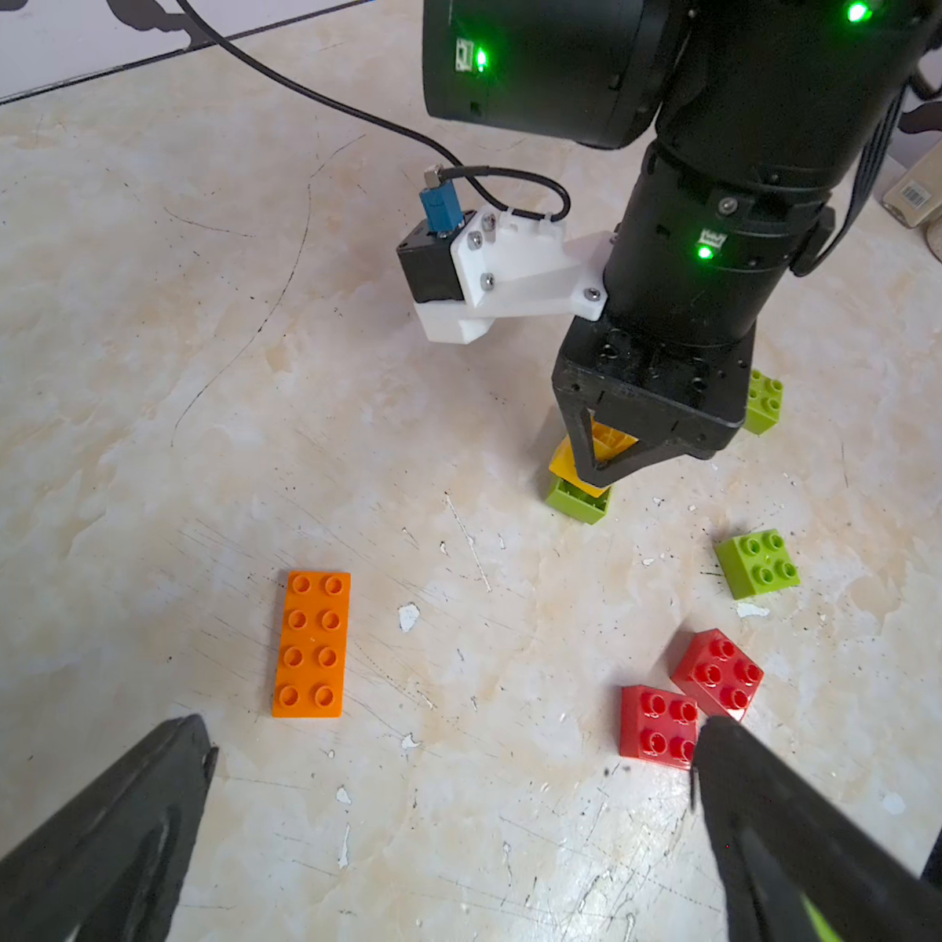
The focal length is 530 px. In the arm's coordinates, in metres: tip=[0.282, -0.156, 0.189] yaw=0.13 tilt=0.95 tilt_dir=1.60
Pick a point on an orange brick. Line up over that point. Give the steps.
Orange brick: at (318, 596)
Spot straight below the gripper: (389, 744)
Gap right in the image ≈ -0.039 m
Gap up in the image ≈ 0.062 m
Image right, in the arm's axes = (cos(yaw), sin(yaw)) = (cos(0.13), sin(0.13)) = (0.992, 0.130)
Image up, in the arm's axes = (-sin(yaw), cos(yaw)) = (-0.130, 0.992)
Move = gap right × image right + gap up × image up = -0.039 × (0.992, 0.130) + 0.062 × (-0.130, 0.992) = (-0.047, 0.056) m
Goal = tip + move = (0.282, -0.156) + (-0.047, 0.056) = (0.235, -0.100) m
Distance to move = √((-0.047)² + 0.056²) = 0.073 m
Lined up to begin with (within 0.02 m)? 0.073 ≥ 0.02, so no
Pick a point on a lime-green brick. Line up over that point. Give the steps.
Lime-green brick: at (757, 564)
Spot straight below the gripper: (389, 744)
Gap right in the image ≈ 0.208 m
Gap up in the image ≈ 0.085 m
Image right, in the arm's axes = (cos(yaw), sin(yaw)) = (cos(0.13), sin(0.13)) = (0.992, 0.130)
Image up, in the arm's axes = (-sin(yaw), cos(yaw)) = (-0.130, 0.992)
Move = gap right × image right + gap up × image up = 0.208 × (0.992, 0.130) + 0.085 × (-0.130, 0.992) = (0.195, 0.111) m
Goal = tip + move = (0.282, -0.156) + (0.195, 0.111) = (0.477, -0.045) m
Distance to move = √(0.195² + 0.111²) = 0.224 m
Lined up to begin with (within 0.02 m)? 0.224 ≥ 0.02, so no
